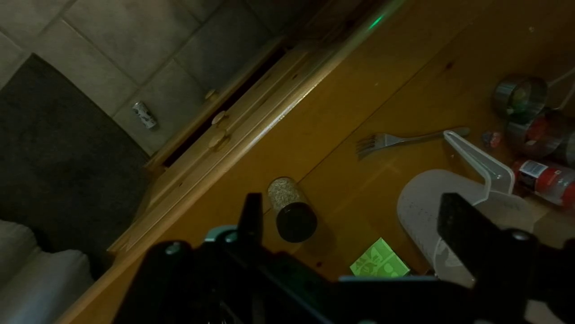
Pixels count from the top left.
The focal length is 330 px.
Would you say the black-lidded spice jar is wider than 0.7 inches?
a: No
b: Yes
b
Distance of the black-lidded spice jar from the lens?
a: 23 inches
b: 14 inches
b
